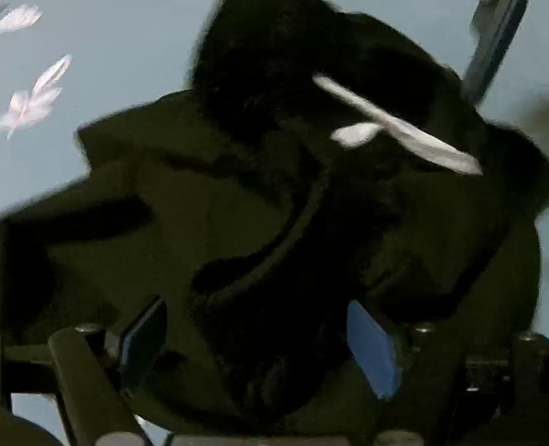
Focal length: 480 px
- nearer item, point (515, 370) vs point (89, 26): point (515, 370)
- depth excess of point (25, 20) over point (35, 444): 517mm
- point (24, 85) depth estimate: 449mm
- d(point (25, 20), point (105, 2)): 152mm
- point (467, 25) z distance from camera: 364mm
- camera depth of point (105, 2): 532mm
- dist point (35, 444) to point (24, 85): 493mm
